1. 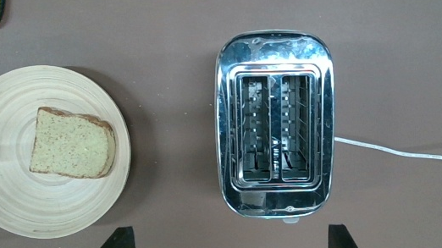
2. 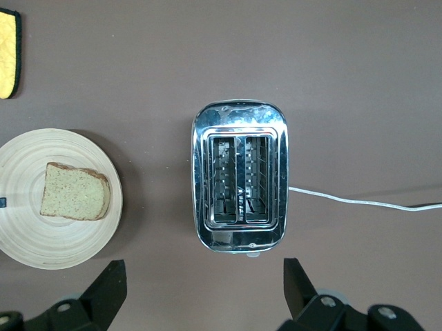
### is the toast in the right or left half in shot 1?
left

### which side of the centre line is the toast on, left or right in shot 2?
left

